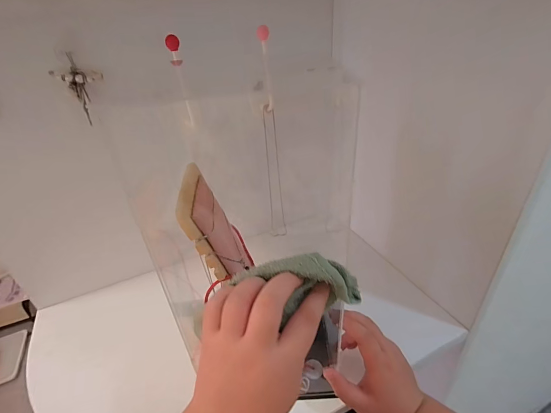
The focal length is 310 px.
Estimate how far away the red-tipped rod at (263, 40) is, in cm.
45.5
